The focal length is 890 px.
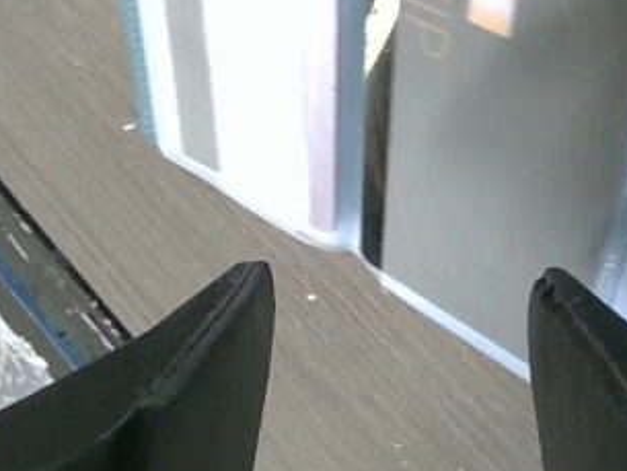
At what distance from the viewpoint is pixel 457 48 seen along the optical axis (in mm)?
147

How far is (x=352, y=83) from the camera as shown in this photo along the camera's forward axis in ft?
0.56

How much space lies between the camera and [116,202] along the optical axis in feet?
1.02

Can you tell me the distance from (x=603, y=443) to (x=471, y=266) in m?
0.09

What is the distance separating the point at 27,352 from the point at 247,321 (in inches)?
14.69

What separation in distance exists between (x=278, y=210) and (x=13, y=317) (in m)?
0.29

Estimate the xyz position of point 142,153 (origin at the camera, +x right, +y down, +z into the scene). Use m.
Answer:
(-0.051, -0.025, 0.276)

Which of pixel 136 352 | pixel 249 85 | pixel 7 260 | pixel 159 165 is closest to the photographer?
pixel 136 352

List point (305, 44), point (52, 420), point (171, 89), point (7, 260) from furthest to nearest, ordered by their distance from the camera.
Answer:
point (7, 260) → point (171, 89) → point (305, 44) → point (52, 420)

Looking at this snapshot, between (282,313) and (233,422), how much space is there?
0.15 metres

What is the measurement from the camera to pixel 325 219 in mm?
201

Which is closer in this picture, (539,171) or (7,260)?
(539,171)

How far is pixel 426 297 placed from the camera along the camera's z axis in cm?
19.0

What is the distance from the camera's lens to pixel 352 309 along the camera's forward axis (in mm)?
235

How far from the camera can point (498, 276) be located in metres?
0.17

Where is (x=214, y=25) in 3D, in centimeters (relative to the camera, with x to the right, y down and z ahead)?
(-2.0, -4.4, 18.9)

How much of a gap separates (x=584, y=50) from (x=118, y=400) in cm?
8.2

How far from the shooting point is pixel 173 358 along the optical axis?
0.338ft

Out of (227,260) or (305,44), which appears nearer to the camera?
(305,44)

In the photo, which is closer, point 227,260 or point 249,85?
point 249,85

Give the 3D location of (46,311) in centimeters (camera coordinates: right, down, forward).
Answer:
(-12.2, 3.4, 43.0)

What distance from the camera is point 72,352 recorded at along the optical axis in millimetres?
428

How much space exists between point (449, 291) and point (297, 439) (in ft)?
0.45
